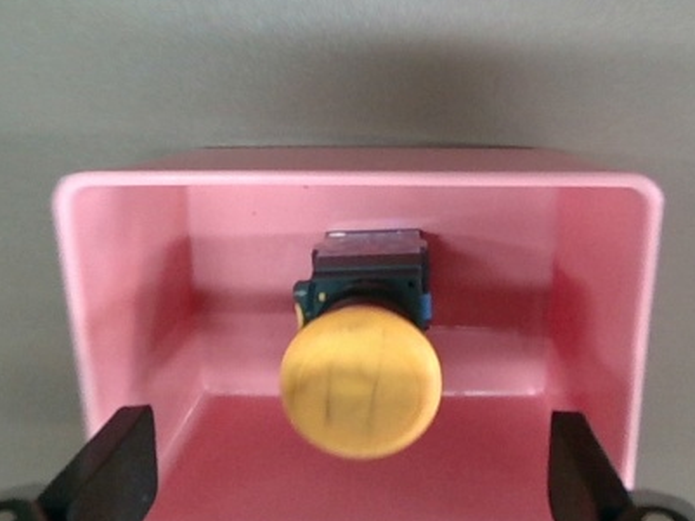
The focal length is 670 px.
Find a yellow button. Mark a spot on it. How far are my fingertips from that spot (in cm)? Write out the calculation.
Where the fingertips would meet: pixel (358, 428), depth ≈ 16.4 cm
Yellow button: pixel (361, 367), depth ≈ 16.1 cm
Forward = object depth - fingertip depth = 16.1 - 16.4 = -0.3 cm
Right of the fingertips ≈ 0.1 cm
Down from the fingertips ≈ -1.6 cm
Distance = √(forward² + right² + down²) = √((-0.3)² + 0.1² + (-1.6)²) = 1.6 cm
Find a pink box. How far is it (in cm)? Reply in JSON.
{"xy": [184, 250], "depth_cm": 23.0}
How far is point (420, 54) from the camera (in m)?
0.22
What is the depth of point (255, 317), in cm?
24.3
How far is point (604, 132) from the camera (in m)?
0.23
